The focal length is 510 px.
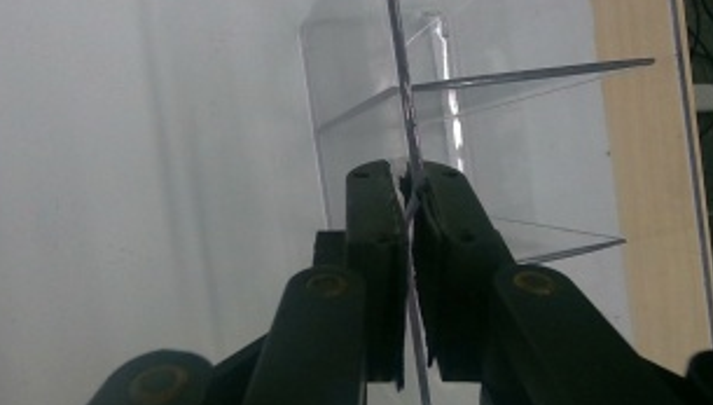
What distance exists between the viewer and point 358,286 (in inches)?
2.82

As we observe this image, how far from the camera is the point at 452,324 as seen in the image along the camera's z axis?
81mm

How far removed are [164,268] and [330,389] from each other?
0.415 feet

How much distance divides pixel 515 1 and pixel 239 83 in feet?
0.417

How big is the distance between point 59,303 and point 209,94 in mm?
80

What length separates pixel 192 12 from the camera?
0.167 meters

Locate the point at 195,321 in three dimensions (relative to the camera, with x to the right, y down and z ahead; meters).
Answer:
(-0.054, 0.040, 0.171)

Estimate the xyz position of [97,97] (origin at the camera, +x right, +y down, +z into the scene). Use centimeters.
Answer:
(-8.1, -3.3, 15.7)

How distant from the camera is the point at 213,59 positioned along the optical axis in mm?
170

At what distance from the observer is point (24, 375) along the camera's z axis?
152mm

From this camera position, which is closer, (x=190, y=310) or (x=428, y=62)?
(x=190, y=310)

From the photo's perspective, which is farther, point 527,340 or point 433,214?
point 433,214

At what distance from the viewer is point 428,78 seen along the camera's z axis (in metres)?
0.203

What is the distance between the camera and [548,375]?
0.057 metres

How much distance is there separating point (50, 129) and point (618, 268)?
0.240 m

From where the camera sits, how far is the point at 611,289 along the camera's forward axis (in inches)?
9.32

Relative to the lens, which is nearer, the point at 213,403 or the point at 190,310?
the point at 213,403
